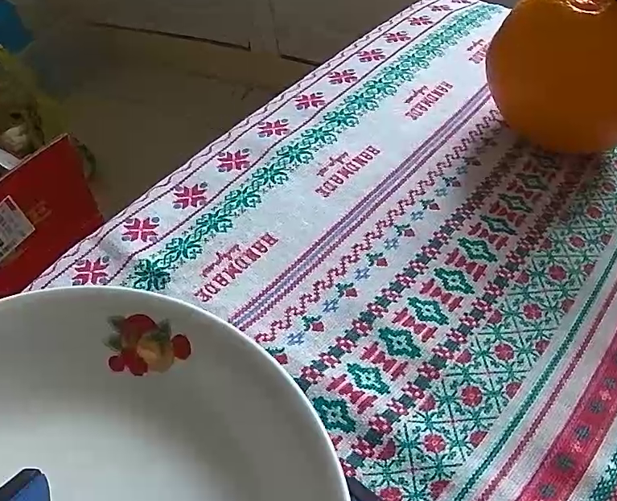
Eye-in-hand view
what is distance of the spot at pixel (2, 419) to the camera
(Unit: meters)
0.156
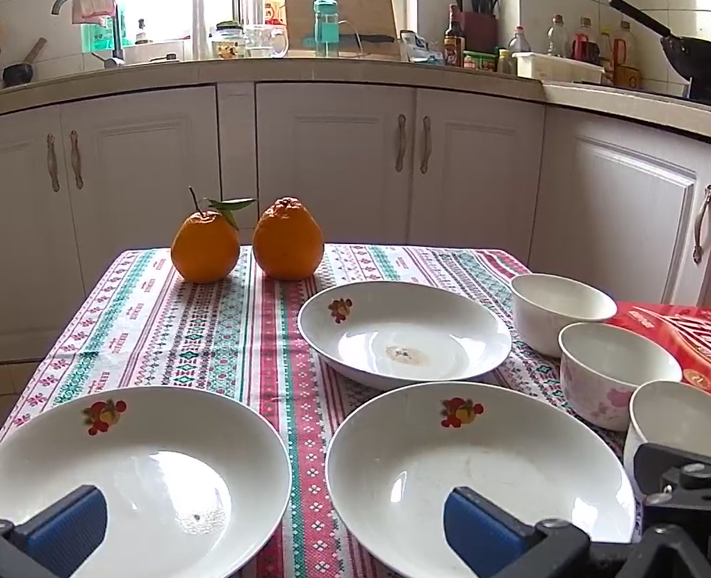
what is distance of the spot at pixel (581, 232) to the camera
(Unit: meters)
1.196
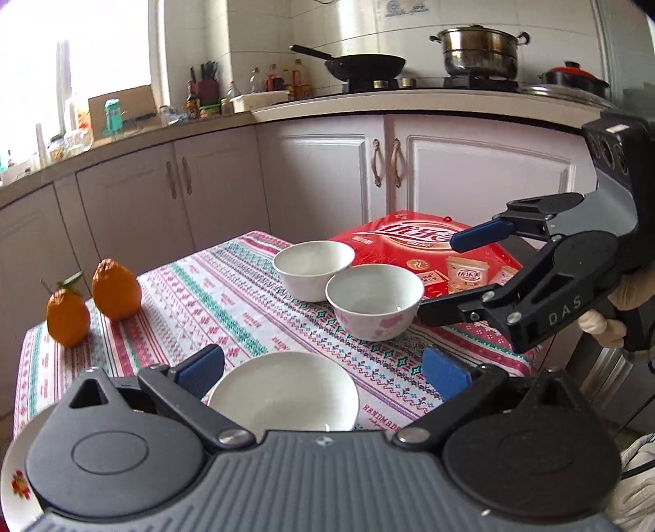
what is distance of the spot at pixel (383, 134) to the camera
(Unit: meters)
0.788
